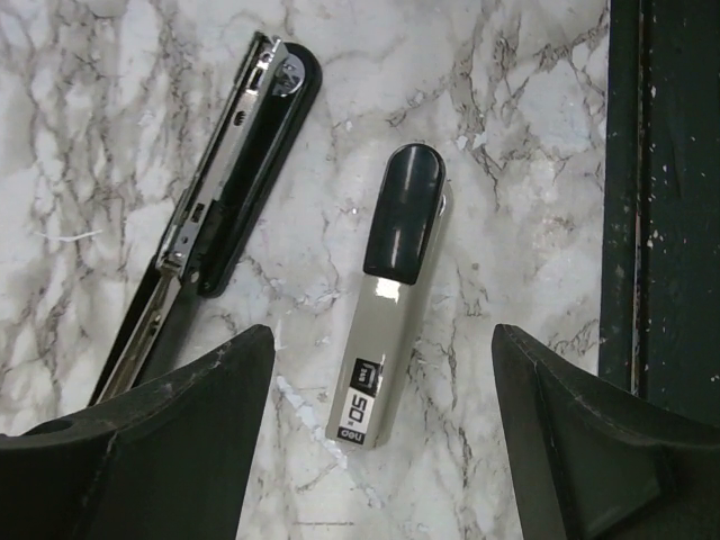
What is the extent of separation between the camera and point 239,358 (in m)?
0.120

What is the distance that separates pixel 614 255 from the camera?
0.260 metres

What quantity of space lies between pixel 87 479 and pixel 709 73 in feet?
1.140

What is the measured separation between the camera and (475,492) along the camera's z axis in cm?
24.7

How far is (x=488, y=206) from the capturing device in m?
0.272

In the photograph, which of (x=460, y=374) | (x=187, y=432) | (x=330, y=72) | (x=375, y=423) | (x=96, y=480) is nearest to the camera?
(x=96, y=480)

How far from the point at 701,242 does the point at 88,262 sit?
35.0 centimetres

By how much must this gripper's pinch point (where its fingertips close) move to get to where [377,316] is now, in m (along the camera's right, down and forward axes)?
(0.001, 0.001, 0.074)

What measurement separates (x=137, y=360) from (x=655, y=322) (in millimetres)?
273

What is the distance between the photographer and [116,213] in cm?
30.0

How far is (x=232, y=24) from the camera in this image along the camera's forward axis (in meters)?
0.313

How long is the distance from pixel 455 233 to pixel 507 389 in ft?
0.505

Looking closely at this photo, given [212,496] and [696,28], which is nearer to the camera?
[212,496]

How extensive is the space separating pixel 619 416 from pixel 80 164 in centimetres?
32.4

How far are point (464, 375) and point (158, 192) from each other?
0.206 meters

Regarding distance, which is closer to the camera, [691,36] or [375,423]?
[375,423]

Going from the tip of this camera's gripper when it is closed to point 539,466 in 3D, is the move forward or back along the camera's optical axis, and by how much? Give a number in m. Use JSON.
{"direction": "back", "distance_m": 0.048}

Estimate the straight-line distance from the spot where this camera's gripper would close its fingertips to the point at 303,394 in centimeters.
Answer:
13.3

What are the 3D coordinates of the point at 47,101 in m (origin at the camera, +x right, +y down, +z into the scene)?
(-0.191, -0.103, 0.318)

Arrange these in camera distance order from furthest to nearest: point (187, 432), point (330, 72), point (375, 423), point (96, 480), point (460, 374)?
point (330, 72)
point (460, 374)
point (375, 423)
point (187, 432)
point (96, 480)

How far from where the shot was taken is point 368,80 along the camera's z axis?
0.967 feet

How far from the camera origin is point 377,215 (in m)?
0.221

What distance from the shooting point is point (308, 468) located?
0.260m

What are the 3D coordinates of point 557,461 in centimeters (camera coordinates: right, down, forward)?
(3.8, 3.7, 8.9)

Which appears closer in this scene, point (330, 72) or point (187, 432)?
point (187, 432)

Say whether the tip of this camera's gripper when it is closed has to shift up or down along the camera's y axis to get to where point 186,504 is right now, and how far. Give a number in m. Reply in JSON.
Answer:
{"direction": "down", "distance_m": 0.023}

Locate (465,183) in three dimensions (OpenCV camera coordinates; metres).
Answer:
(0.061, -0.049, 0.276)
